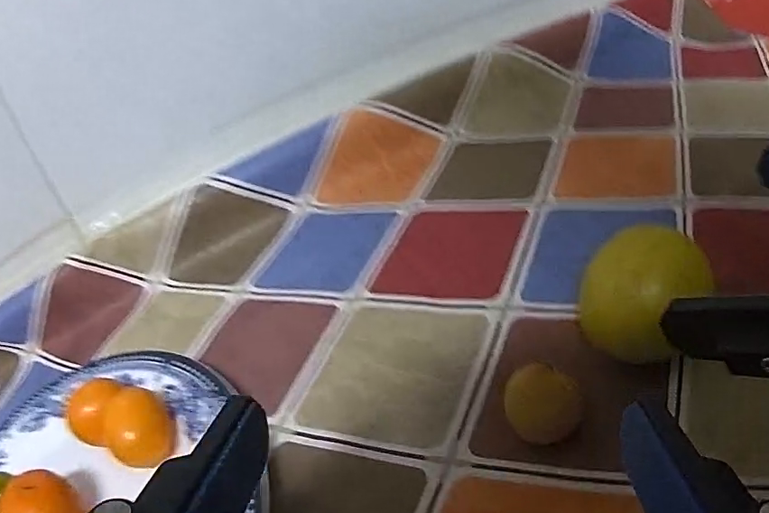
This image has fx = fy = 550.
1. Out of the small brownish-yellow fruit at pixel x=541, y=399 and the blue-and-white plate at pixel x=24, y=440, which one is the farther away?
The blue-and-white plate
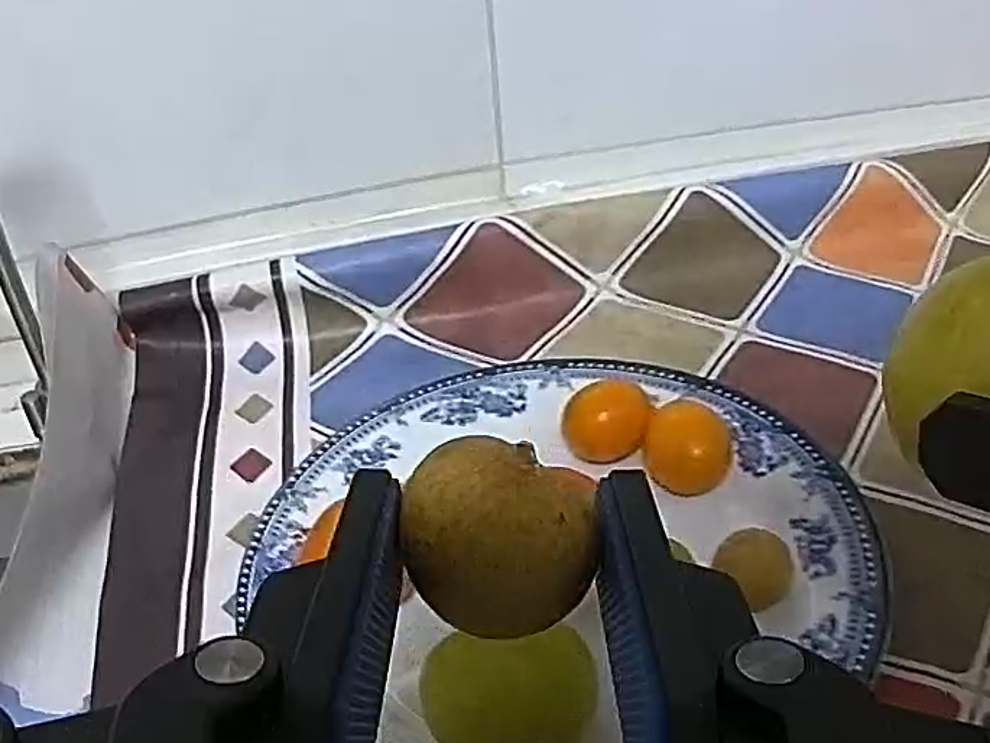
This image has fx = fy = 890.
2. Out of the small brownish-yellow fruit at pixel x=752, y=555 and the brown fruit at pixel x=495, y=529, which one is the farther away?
The small brownish-yellow fruit
